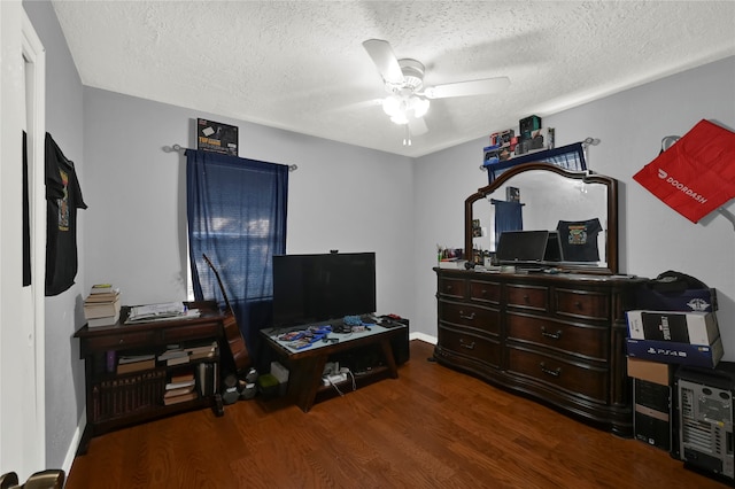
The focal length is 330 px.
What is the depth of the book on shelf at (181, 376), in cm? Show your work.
Edge pixels: (169, 378), (194, 378)
Real size ~ 18.8 cm
Size in pixels = 194 - 169 = 25 px
Depth = focal length * real size / size in pixels = 330 * 18.8 / 25 = 248.2 cm
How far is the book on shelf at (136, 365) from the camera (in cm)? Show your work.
Edge pixels: (116, 366), (155, 360)
Real size ~ 27.4 cm
Size in pixels = sqrt((155 - 116)**2 + (366 - 360)**2) = 39 px
Depth = focal length * real size / size in pixels = 330 * 27.4 / 39 = 231.8 cm
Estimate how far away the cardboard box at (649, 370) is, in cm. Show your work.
Edge pixels: (626, 367), (671, 376)
Real size ~ 27.9 cm
Size in pixels = sqrt((671 - 626)**2 + (376 - 367)**2) = 46 px
Depth = focal length * real size / size in pixels = 330 * 27.9 / 46 = 200.2 cm
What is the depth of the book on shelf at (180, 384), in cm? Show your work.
Edge pixels: (165, 387), (195, 381)
Real size ~ 22.5 cm
Size in pixels = sqrt((195 - 165)**2 + (387 - 381)**2) = 31 px
Depth = focal length * real size / size in pixels = 330 * 22.5 / 31 = 239.5 cm
